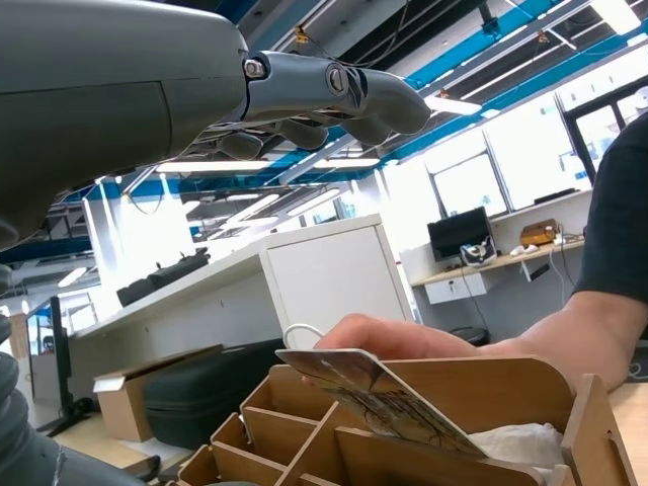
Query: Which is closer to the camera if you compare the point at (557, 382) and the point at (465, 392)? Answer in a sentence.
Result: Comparing the point at (557, 382) and the point at (465, 392), the smaller distance from the camera belongs to the point at (557, 382).
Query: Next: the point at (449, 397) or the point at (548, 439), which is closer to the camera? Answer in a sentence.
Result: Between the point at (548, 439) and the point at (449, 397), the nearer to the camera turns out to be the point at (548, 439).
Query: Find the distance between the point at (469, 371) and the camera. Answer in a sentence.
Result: The z-distance from the camera to the point at (469, 371) is 16.1 centimetres.
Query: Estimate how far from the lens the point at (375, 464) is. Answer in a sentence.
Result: The camera sees the point at (375, 464) at a depth of 17.1 centimetres.
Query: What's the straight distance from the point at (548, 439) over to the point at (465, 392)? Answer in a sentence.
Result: The point at (465, 392) lies at a distance from the point at (548, 439) of about 3.3 centimetres.
